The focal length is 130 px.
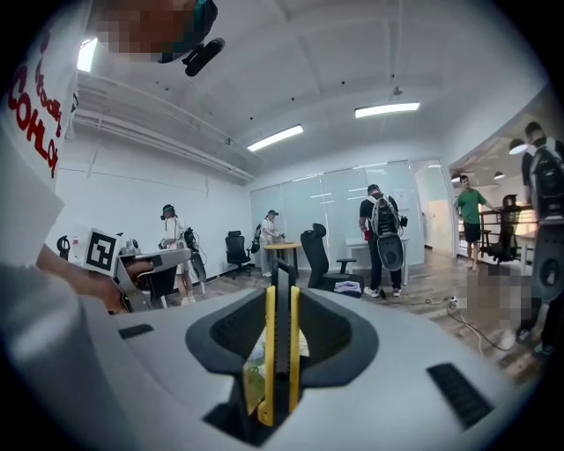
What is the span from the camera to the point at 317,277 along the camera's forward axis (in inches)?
51.08

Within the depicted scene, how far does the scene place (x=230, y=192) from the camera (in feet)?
11.783

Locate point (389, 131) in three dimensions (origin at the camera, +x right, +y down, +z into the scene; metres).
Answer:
(2.553, -2.205, 2.259)

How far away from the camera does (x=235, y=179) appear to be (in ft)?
12.457

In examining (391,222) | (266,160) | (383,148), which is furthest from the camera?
(266,160)

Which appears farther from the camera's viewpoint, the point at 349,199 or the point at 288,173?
the point at 288,173

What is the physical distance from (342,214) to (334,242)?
67.1 centimetres

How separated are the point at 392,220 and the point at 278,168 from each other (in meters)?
3.083

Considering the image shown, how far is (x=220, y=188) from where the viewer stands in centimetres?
332.6

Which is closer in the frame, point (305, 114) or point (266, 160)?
point (305, 114)

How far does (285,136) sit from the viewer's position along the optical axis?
223.4cm

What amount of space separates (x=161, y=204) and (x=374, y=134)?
15.970 ft

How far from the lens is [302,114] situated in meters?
2.352

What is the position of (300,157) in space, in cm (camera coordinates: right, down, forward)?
(51.2, -178.6, 329.9)

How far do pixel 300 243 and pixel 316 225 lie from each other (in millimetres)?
1622

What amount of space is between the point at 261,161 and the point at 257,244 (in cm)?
249.8

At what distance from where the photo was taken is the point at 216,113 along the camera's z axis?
2.233 meters

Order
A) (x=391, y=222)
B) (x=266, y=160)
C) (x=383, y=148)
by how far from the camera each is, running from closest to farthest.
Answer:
1. (x=391, y=222)
2. (x=383, y=148)
3. (x=266, y=160)

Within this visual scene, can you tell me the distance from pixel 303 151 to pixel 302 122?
0.741 metres

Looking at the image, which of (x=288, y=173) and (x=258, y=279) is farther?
(x=288, y=173)

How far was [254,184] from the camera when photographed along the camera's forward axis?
3962 mm

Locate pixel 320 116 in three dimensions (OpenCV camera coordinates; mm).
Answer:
(868, -2420, 2447)

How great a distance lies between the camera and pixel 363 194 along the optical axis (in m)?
2.634
